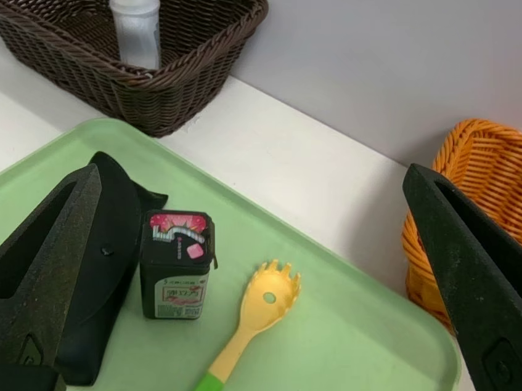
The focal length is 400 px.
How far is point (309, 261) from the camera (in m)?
0.333
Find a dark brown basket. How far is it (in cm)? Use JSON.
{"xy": [44, 5], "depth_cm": 49.0}
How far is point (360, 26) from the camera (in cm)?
37.0
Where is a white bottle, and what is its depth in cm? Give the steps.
Location: (134, 2)
Endpoints: (115, 21), (158, 16)
Size in pixels = √((158 - 115)² + (21 - 16)²) = 43 px
Real size ≈ 3.5 cm
Depth = focal length × real size / size in pixels = 400 × 3.5 / 43 = 32.6 cm
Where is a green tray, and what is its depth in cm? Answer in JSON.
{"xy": [358, 352], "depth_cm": 28.7}
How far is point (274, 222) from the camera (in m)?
0.345
